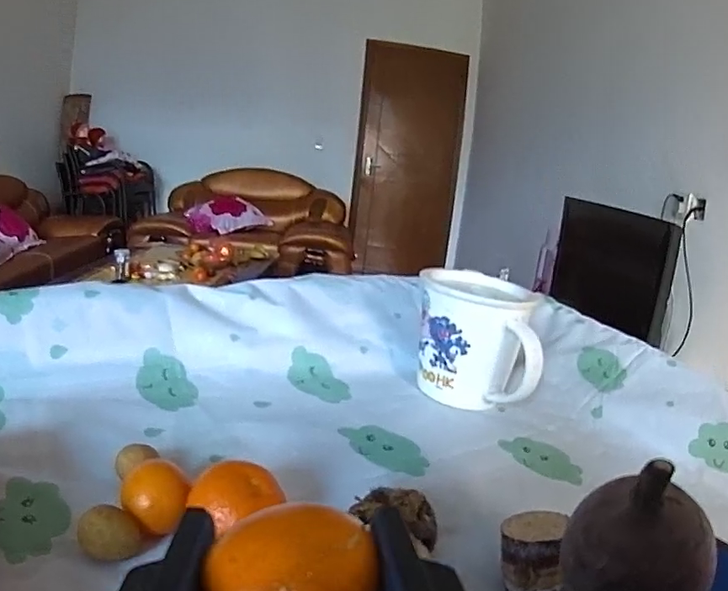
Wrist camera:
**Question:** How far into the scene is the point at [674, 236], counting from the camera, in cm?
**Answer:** 130.1 centimeters.

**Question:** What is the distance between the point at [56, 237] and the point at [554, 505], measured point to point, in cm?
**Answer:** 341.6 centimeters.

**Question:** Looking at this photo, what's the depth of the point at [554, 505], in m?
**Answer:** 0.286 meters.

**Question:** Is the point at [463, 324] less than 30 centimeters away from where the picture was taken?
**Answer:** No.

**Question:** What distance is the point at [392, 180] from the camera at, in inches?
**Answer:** 173.1 inches.

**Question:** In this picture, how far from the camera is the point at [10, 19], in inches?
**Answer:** 110.9 inches.

